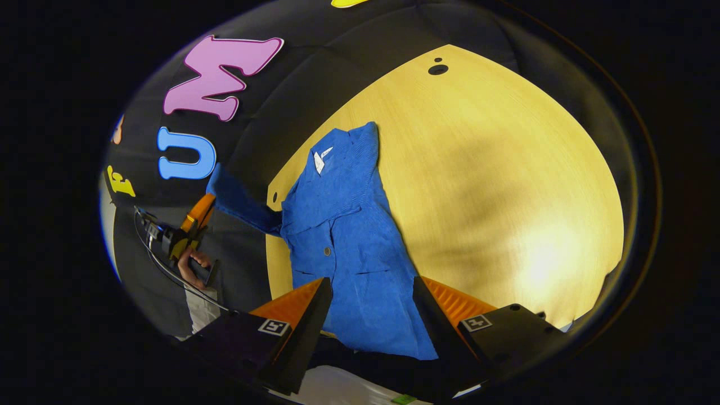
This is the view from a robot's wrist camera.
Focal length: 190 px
| lens-to-surface at (x=361, y=108) distance | 445mm |
| the surface at (x=232, y=242) camera distance | 933mm |
| the surface at (x=363, y=80) to the surface at (x=361, y=108) dist | 117mm |
| viewer distance to the surface at (x=449, y=129) | 253mm |
